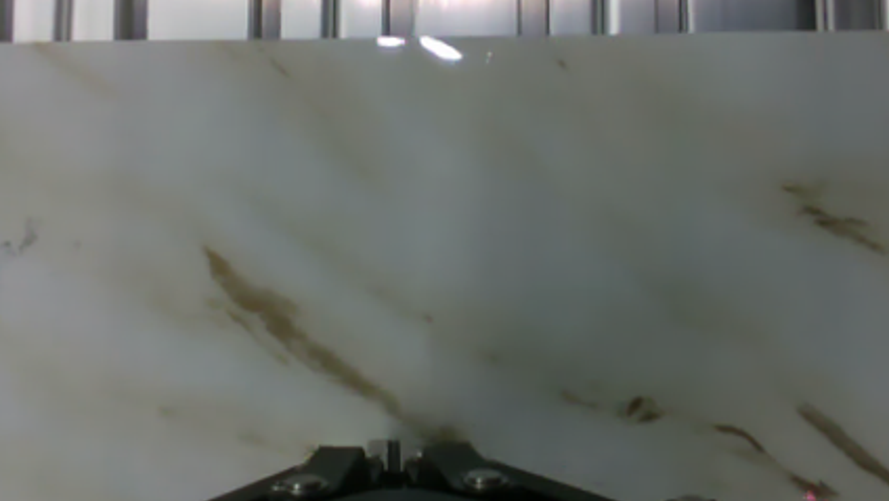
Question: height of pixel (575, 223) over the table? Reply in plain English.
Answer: Its height is 0.0 cm.

